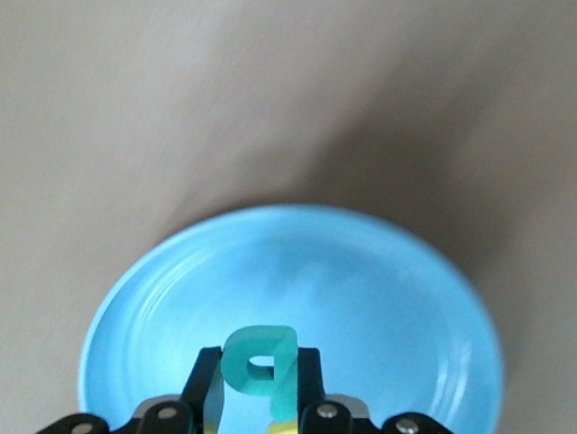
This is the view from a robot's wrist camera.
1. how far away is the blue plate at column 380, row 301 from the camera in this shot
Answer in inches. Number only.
8.6
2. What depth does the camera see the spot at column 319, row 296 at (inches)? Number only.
8.6
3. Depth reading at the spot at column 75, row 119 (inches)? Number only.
7.9
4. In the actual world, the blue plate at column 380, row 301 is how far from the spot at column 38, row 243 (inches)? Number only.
6.4
